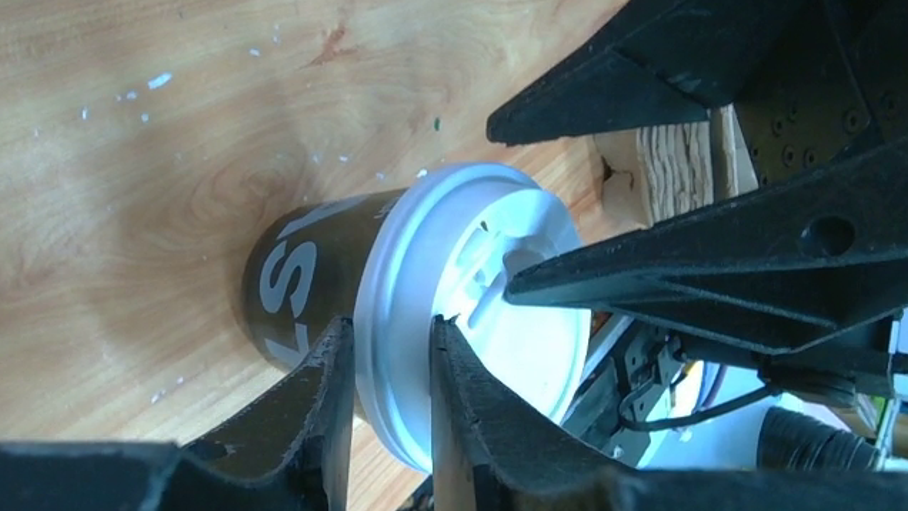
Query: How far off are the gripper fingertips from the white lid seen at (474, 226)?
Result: 3.2 cm
